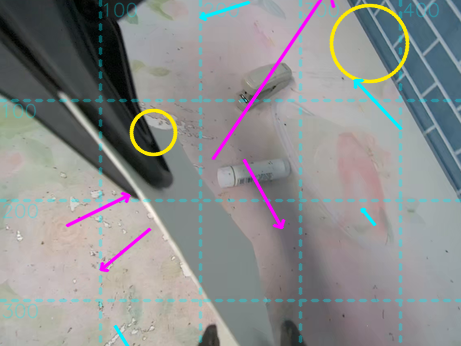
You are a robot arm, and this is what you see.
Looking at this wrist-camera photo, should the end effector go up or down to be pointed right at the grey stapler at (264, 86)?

up

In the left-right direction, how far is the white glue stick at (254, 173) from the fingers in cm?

1.3 right

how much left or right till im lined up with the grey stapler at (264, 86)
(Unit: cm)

3.1 right

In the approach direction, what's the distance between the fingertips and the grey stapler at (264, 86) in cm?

35.9

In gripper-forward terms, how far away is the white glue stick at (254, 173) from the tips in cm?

26.4

